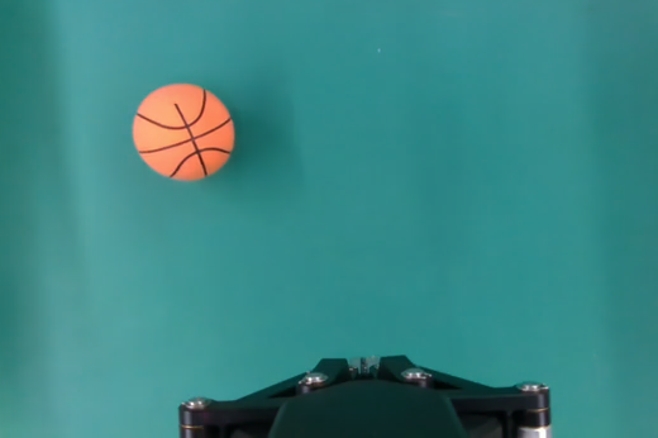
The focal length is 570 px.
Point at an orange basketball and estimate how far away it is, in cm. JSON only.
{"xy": [184, 125], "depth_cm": 34.3}
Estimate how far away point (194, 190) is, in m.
0.402
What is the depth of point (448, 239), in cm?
40.1
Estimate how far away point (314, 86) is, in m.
0.397
